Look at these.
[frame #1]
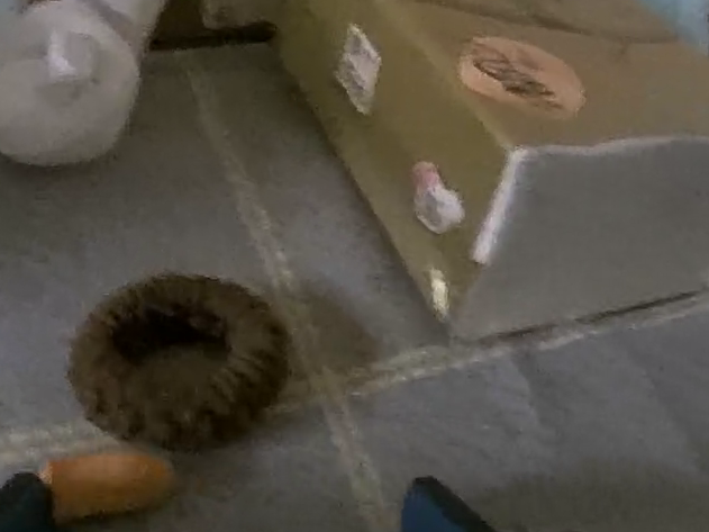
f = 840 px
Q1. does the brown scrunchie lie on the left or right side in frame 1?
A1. Left.

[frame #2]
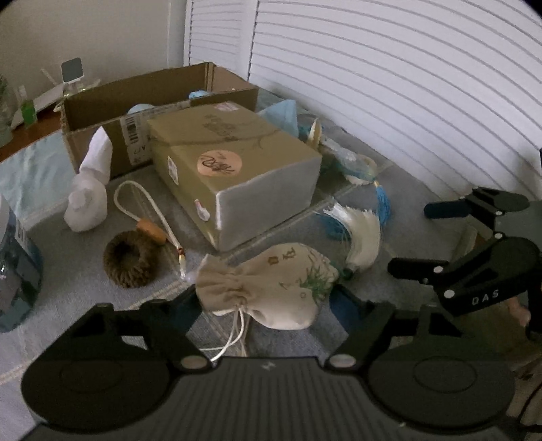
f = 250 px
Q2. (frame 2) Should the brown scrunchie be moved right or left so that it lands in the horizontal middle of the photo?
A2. Right.

